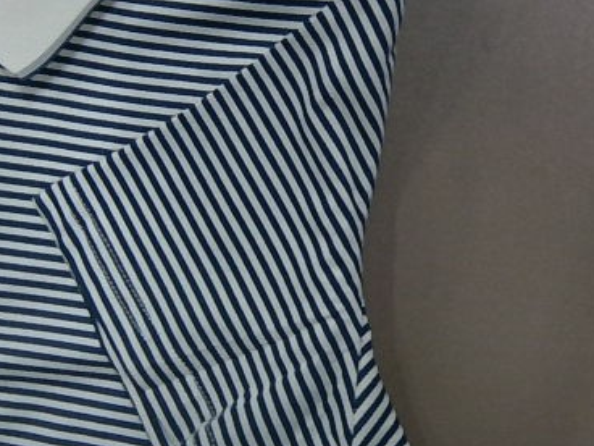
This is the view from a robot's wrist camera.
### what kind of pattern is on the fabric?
dark blue and white stripes

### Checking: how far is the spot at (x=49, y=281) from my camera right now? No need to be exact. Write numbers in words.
Thirty-four centimetres.

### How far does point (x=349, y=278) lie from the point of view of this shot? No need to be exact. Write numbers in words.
Thirty centimetres.

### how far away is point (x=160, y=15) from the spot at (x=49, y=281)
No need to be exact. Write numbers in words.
Thirteen centimetres.

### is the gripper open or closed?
can't tell, since no gripper fingers can be clearly made out in this view.

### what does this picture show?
a close-up of a navy and white striped garment, with what looks like a sleeve folded over it, lying on a plain brownish-grey surface.

